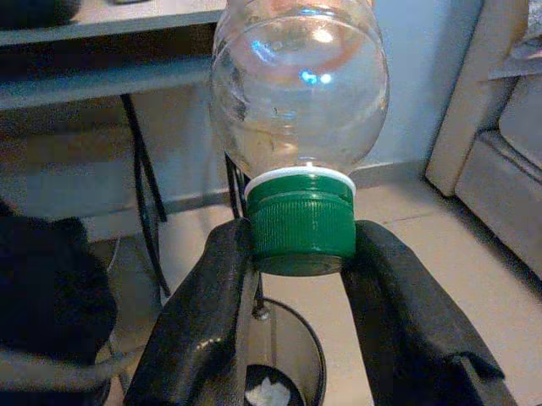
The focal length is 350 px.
<question>How far from the camera would you say the spot at (265, 249) is? Round it.</question>
<answer>3 inches.</answer>
<question>What's the depth to the spot at (346, 20)?
A: 3 inches
B: 4 inches
C: 6 inches</question>
<answer>B</answer>
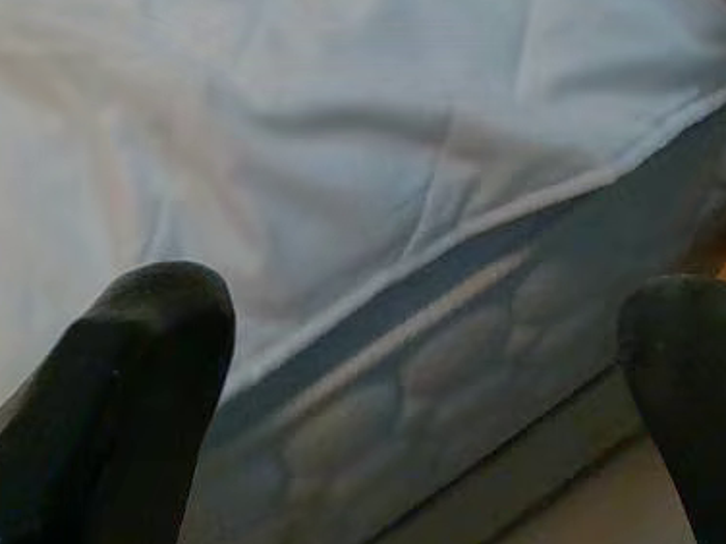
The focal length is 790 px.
<question>How far from the camera would you say the spot at (286, 492) is?
A: 11 inches
B: 16 inches
C: 8 inches</question>
<answer>B</answer>
<question>What's the depth to the spot at (213, 382)?
A: 4 inches
B: 8 inches</question>
<answer>A</answer>
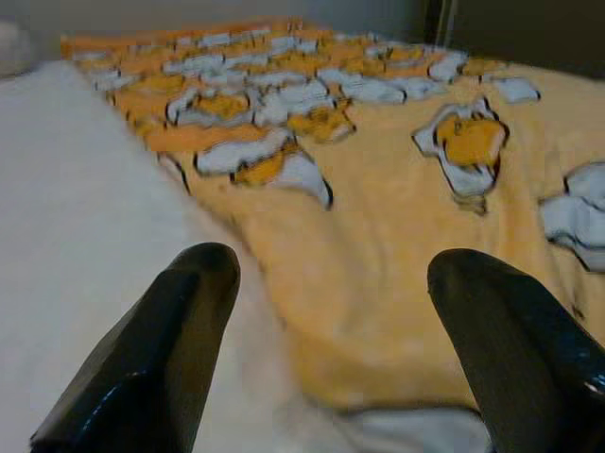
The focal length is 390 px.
<question>How far from the camera would you say the spot at (430, 390) is?
A: 10 inches
B: 16 inches
C: 27 inches
D: 6 inches</question>
<answer>A</answer>
<question>What's the depth to the spot at (260, 300)?
A: 21 inches
B: 7 inches
C: 38 inches
D: 12 inches</question>
<answer>D</answer>
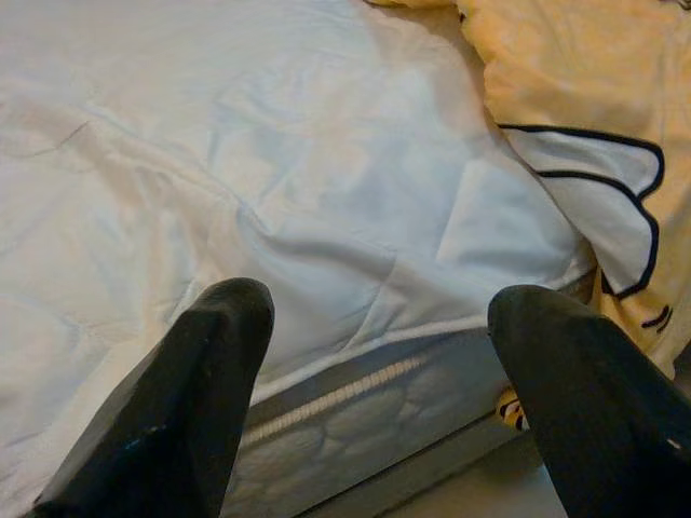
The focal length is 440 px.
<question>How far from the camera would you say the spot at (561, 62) is?
A: 25 inches
B: 13 inches</question>
<answer>B</answer>
<question>What's the depth to the spot at (615, 169)?
A: 7 inches
B: 12 inches</question>
<answer>B</answer>
